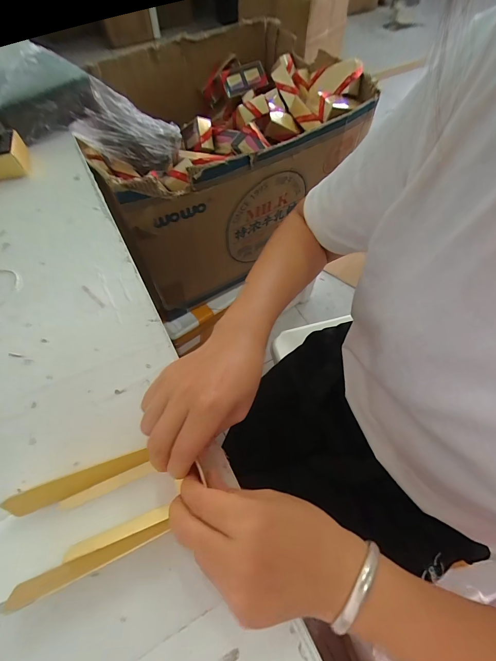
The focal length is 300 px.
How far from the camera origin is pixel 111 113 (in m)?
0.514

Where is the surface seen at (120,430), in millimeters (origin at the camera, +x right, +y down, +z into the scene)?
(-111, 87, 263)

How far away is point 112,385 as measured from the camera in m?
0.280

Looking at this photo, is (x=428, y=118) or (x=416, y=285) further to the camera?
(x=416, y=285)

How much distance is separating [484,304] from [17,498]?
347 millimetres

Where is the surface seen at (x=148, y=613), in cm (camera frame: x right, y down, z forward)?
(-6.6, 19.0, 20.4)

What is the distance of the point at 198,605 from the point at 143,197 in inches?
19.37

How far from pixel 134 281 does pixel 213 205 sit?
0.283 meters

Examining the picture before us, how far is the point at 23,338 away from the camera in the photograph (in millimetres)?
303

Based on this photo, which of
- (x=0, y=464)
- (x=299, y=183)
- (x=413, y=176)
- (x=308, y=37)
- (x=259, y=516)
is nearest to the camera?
(x=259, y=516)

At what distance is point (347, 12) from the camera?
6.246 feet

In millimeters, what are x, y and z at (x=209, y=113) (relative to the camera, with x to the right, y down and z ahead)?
(-114, -646, 903)

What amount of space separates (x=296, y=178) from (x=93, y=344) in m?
0.508

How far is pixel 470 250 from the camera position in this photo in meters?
0.199

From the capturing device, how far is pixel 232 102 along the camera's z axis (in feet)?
2.668

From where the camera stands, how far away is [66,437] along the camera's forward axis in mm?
260

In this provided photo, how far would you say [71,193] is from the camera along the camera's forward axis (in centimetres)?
41.0

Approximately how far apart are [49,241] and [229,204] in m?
0.315

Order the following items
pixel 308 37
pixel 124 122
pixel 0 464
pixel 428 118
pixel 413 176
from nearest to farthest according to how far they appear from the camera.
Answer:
pixel 428 118 < pixel 413 176 < pixel 0 464 < pixel 124 122 < pixel 308 37

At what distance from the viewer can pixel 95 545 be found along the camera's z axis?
21.9 centimetres

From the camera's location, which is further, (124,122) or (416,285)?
(124,122)

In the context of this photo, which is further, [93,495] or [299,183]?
[299,183]

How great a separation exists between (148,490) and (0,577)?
106 mm
